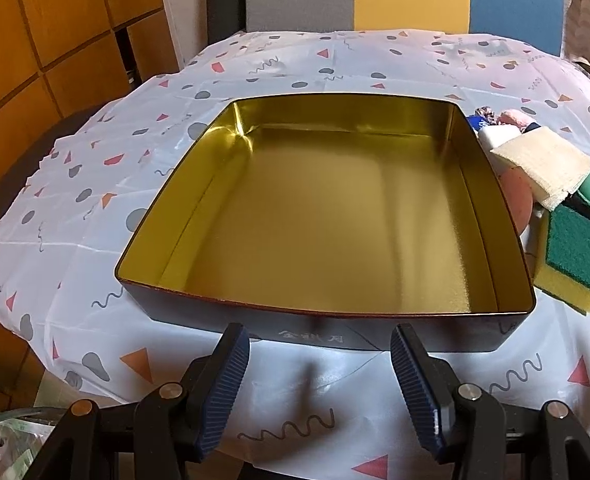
**Question:** Which has the larger distance to the camera, the tin @ (326, 214) or the spot at (385, 355)?
**Answer:** The tin @ (326, 214) sits farther back.

**Question:** Which has the larger distance to the camera, the spot at (351, 102) or the spot at (92, 91)?
**Answer:** The spot at (92, 91) sits farther back.

**Question:** Which has the larger distance to the camera, the spot at (257, 57) or the spot at (347, 462)?
**Answer:** The spot at (257, 57) sits farther back.

**Question:** Which has the larger distance to the camera, the spot at (558, 143) or the spot at (262, 470)?
**Answer:** The spot at (558, 143) sits farther back.

**Question:** Measure the straight-line distance from the tin @ (326, 214) to the spot at (351, 102).
**Answer:** 6.3 inches or so.

**Question:** Between the spot at (257, 57) and the spot at (385, 355), what's the distance?
**Answer:** 25.2 inches or so.

